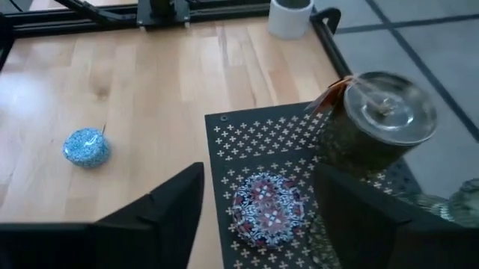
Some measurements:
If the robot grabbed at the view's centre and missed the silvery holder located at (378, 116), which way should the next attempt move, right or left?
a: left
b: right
b
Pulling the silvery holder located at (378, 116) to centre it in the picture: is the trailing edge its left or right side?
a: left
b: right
b
